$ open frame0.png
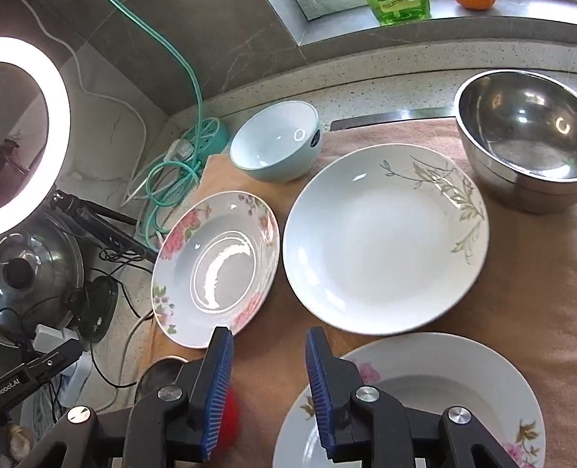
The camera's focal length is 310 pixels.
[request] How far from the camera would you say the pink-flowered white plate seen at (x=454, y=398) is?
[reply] roughly 172 mm
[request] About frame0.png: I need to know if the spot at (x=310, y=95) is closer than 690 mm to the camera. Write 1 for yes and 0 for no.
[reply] 1
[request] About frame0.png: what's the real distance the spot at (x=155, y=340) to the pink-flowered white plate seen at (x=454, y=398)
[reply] roughly 332 mm
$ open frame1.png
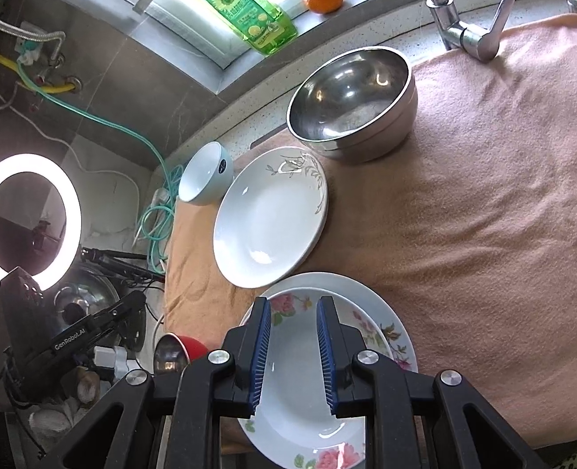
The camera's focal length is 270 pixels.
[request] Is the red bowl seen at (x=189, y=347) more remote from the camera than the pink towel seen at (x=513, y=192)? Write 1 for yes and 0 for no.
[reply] 1
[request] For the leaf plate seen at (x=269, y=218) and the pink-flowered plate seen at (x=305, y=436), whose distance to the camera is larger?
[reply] the leaf plate
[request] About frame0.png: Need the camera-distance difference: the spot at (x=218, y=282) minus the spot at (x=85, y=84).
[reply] roughly -116 mm
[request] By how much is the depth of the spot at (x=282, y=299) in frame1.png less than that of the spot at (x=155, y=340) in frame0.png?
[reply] 86 mm
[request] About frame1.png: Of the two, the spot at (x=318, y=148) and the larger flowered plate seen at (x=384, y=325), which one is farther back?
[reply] the spot at (x=318, y=148)
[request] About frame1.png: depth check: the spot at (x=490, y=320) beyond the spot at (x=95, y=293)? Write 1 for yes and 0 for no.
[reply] 0
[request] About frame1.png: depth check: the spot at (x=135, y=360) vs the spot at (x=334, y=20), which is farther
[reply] the spot at (x=135, y=360)
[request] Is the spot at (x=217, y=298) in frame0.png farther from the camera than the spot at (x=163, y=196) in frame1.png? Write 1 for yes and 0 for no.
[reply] 0
